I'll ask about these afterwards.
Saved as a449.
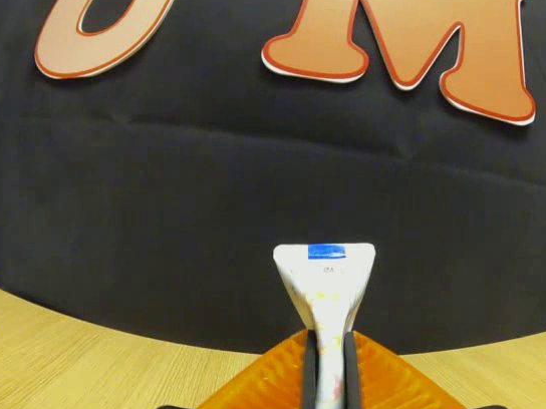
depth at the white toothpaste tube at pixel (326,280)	141mm.
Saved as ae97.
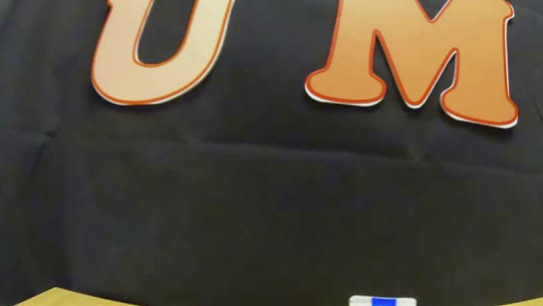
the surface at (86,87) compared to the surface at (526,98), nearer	The surface at (526,98).
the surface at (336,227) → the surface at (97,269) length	470mm.
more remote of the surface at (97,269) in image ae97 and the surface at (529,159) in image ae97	The surface at (97,269) in image ae97.
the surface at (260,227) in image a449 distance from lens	379mm.
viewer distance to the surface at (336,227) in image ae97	480mm.
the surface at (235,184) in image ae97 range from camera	499mm.
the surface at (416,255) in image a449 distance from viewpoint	372mm.
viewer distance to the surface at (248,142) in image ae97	499mm.
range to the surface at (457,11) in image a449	324mm.
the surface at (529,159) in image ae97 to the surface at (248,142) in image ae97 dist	505mm.
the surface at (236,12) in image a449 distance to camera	347mm.
